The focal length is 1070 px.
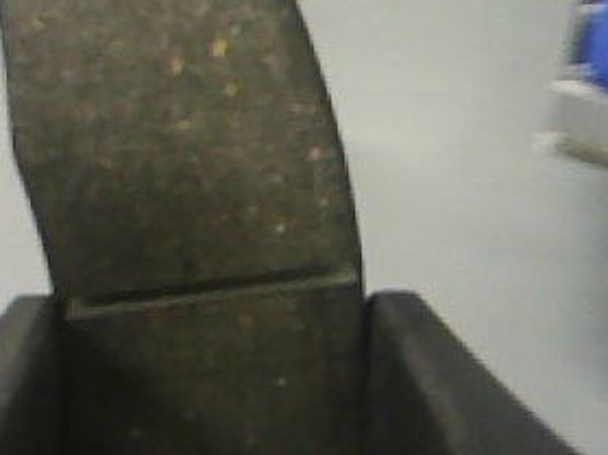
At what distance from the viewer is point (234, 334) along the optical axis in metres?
0.115

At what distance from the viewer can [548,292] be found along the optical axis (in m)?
1.550

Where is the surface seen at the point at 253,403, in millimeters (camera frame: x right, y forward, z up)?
(-5, 118, -19)

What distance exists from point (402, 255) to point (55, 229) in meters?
1.500

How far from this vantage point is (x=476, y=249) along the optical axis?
161.6 centimetres

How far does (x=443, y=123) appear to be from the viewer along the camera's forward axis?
1.840 m

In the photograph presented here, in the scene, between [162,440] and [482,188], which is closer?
[162,440]

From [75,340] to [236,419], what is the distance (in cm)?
1.9

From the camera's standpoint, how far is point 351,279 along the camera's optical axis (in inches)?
4.59

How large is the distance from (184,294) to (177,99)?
0.021 meters

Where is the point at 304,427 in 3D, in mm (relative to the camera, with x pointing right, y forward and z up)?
(0, 119, -21)

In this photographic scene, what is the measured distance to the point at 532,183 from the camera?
1.720 meters

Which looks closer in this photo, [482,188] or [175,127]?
[175,127]

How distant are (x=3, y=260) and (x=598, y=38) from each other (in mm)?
885

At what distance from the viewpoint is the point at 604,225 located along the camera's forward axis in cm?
164.8

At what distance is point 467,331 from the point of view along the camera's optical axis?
4.904 ft

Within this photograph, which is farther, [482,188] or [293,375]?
[482,188]

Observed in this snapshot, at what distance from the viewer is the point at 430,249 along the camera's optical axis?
161.6 cm

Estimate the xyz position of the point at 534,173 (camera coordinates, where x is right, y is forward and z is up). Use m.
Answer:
(0.364, 1.743, 0.088)
